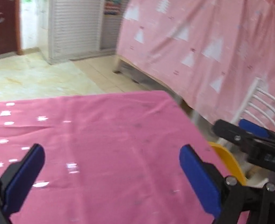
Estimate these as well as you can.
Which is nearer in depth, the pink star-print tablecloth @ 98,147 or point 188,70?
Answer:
the pink star-print tablecloth @ 98,147
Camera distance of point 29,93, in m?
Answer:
about 1.394 m
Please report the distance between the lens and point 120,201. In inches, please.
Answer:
about 7.5 in
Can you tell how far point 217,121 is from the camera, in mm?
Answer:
about 182 mm
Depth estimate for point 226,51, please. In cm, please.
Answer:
about 117.3 cm
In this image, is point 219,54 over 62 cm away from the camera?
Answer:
yes
